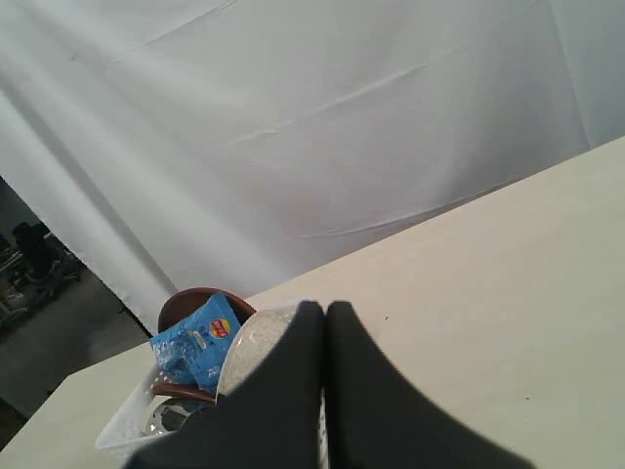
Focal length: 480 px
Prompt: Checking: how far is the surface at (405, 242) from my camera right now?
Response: ~66.5 centimetres

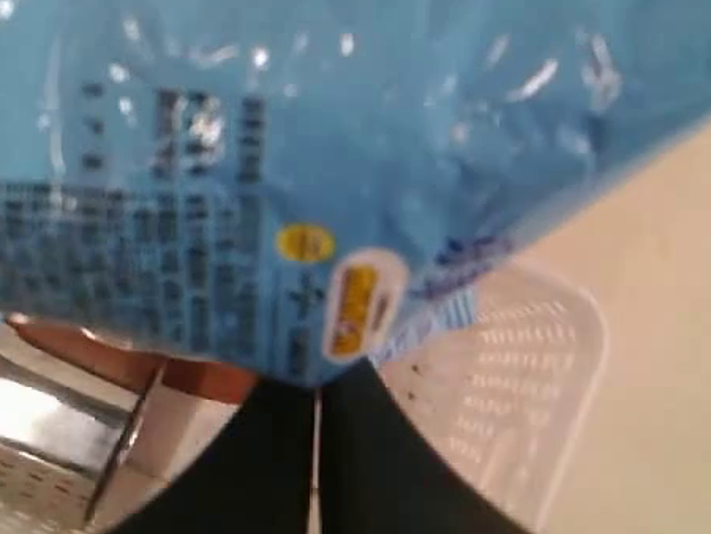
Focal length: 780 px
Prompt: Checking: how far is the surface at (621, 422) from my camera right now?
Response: ~34.3 centimetres

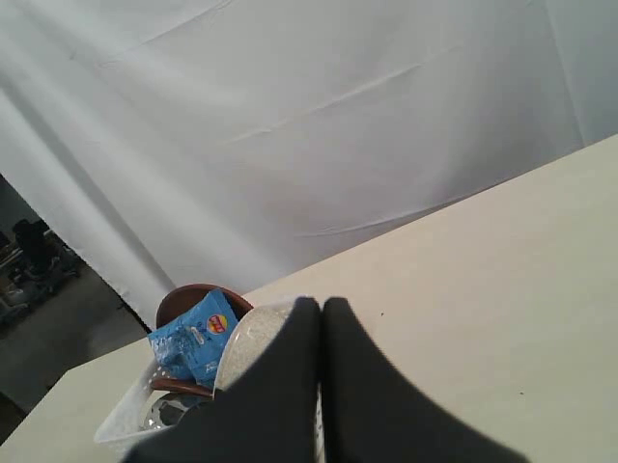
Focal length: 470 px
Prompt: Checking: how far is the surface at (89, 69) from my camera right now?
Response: ~88.1 centimetres

